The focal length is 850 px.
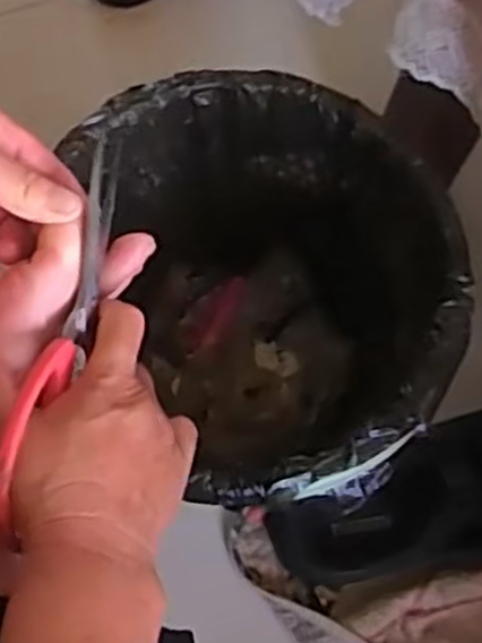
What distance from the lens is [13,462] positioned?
13.64 inches

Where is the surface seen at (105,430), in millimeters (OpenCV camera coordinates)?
(-59, 47, 363)

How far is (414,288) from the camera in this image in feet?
1.881

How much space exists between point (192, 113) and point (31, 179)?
0.226m

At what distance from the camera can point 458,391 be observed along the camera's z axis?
2.653ft

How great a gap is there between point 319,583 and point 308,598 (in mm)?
17

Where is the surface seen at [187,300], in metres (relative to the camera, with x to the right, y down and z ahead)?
(-0.048, -0.018, 0.748)

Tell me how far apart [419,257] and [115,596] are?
13.13 inches

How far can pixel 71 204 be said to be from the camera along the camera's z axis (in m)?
0.386

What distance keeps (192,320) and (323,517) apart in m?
0.200

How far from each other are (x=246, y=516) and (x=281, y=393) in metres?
0.140

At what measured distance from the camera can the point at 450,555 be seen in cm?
72.7

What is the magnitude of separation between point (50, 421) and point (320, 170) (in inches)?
13.23

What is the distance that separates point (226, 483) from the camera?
478 millimetres

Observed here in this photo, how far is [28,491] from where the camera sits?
0.340 metres

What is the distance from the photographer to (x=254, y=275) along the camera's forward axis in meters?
0.737

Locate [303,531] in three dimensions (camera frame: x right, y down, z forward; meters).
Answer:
(0.052, 0.178, 0.729)

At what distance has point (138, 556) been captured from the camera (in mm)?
337
